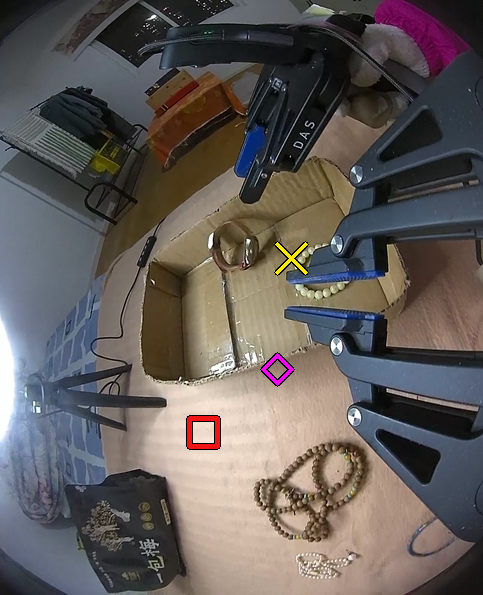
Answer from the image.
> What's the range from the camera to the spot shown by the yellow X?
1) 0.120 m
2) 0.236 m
2)
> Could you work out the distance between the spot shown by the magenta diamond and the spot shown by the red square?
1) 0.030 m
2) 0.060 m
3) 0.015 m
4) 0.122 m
4)
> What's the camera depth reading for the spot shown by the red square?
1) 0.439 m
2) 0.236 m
2)
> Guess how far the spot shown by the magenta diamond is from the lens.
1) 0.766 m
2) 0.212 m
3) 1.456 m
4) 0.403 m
2)
